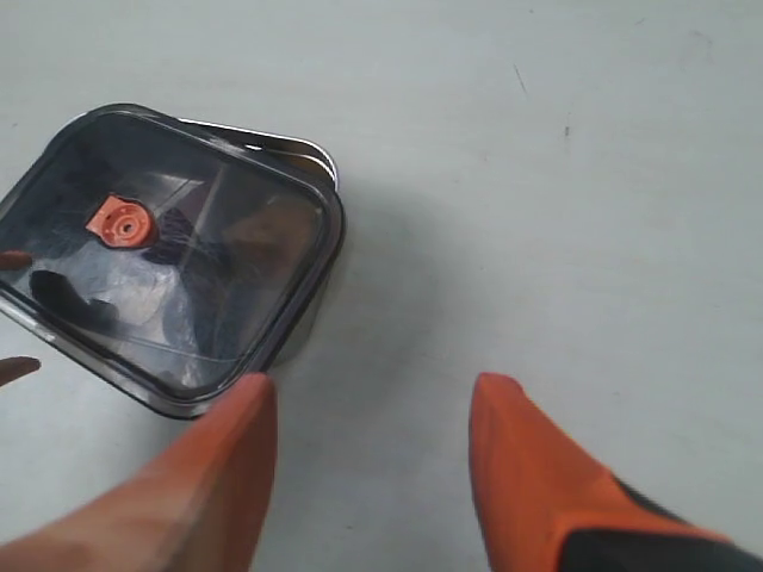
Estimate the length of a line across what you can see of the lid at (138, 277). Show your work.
True size ≈ 15.8 cm
Edge pixels: (84, 364), (226, 139)
Apparent size = √((226 − 84)² + (364 − 139)²) = 266 px
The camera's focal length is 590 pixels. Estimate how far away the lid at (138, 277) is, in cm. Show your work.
Distance = focal length × true size / apparent size = 590 × 15.8 / 266 = 35.0 cm
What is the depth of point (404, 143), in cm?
42.9
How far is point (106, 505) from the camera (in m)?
0.071
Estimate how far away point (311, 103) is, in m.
0.460
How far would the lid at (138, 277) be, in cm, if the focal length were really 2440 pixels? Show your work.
Distance = focal length × true size / apparent size = 2440 × 15.8 / 266 = 144.9 cm
